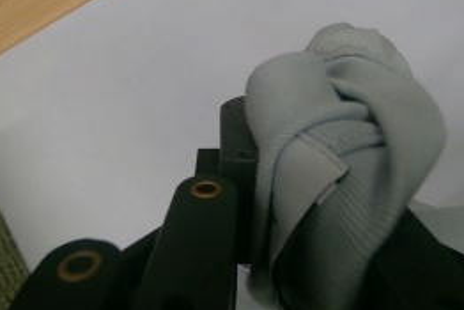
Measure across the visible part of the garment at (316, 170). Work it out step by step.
Actual span ≈ 3.2 cm
Edge pixels: (257, 172), (428, 169)
Span in pixels = sqrt((428 - 257)^2 + (172 - 169)^2) = 171 px
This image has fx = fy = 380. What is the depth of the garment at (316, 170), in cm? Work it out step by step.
Depth = focal length * actual span / span in pixels = 380 * 3.2 / 171 = 7.1 cm
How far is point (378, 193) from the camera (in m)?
0.065
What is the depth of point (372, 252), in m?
0.061
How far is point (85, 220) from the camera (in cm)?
37.3
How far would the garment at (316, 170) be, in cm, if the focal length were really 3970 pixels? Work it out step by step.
Depth = focal length * actual span / span in pixels = 3970 * 3.2 / 171 = 74.3 cm
